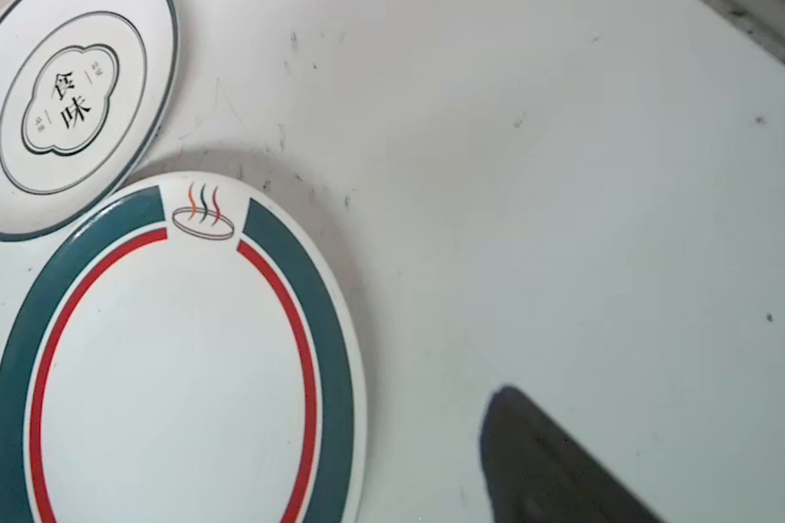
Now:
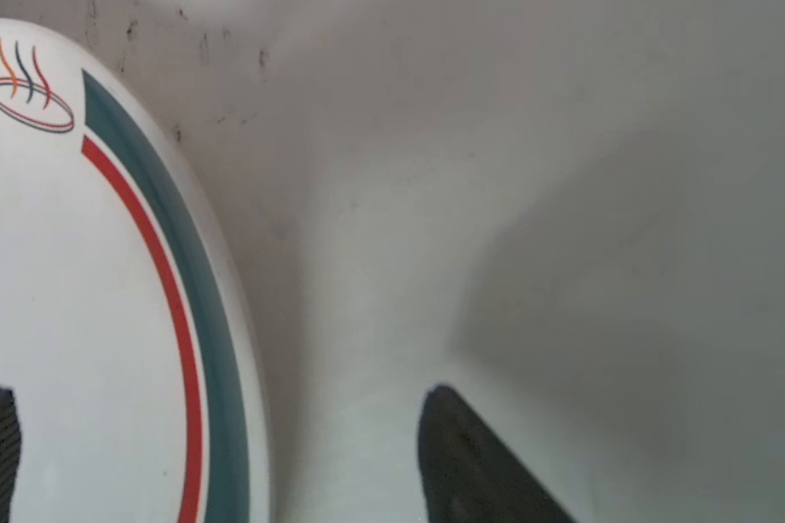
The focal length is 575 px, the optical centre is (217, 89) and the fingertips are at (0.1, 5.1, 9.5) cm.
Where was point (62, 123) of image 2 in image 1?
[224, 233]
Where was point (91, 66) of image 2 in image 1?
[259, 196]
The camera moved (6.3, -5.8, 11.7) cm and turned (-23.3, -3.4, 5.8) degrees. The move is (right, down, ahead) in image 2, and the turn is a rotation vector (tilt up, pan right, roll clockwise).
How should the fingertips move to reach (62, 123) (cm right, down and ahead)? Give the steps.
Match in image 1: (224, 233)
Lens distortion: small
Corrected for the turn = (224, 233) rotated by (23.3, 3.4, -5.8) degrees = (261, -7)
Disparity in x = 261 - 62 = 199 px
Pixels from centre = 261 - 217 = 44 px
Depth = (focal length · move right - pixels from centre · move ahead) / disparity = (575 · 6.3 - 44 · 11.7) / 199 = (3622.5 - 514.8) / 199 = 3107.7 / 199 = 15.6 cm
Right of the camera = (x - centre x) · depth / focal length = (62 - 217) · 15.6 / 575 = -4.2 cm
Down from the camera = (y - centre y) · depth / focal length = (123 - 89) · 15.6 / 575 = 0.9 cm
Offset = (right, down, depth) - fingertips = (-4.2, 0.9, 15.6) - (0.1, 5.1, 9.5) = (-4.3, -4.2, 6.1) cm
Would the fingertips close on that exact spot? no
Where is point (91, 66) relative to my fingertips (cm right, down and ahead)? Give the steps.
Match in image 1: (259, 196)
Lens distortion: small
Corrected for the turn = (259, 196) rotated by (23.3, 3.4, -5.8) degrees = (293, -48)
Disparity in x = 293 - 91 = 202 px
Pixels from centre = 293 - 217 = 76 px
Depth = (focal length · move right - pixels from centre · move ahead) / disparity = (575 · 6.3 - 76 · 11.7) / 202 = (3622.5 - 889.2) / 202 = 2733.3 / 202 = 13.5 cm
Right of the camera = (x - centre x) · depth / focal length = (91 - 217) · 13.5 / 575 = -3.0 cm
Down from the camera = (y - centre y) · depth / focal length = (66 - 89) · 13.5 / 575 = -0.5 cm
Offset = (right, down, depth) - fingertips = (-3.0, -0.5, 13.5) - (0.1, 5.1, 9.5) = (-3.1, -5.6, 4.0) cm
Would the fingertips close on that exact spot? no
